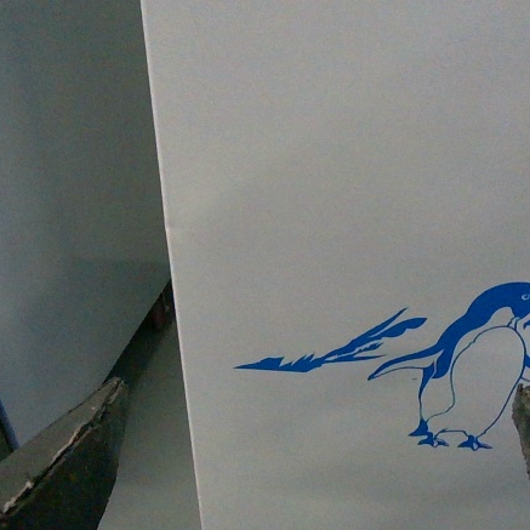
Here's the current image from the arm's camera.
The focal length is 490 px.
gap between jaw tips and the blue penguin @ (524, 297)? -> About 7.8 inches from the blue penguin @ (524, 297).
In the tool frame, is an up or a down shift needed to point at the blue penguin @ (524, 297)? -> Move the gripper down.
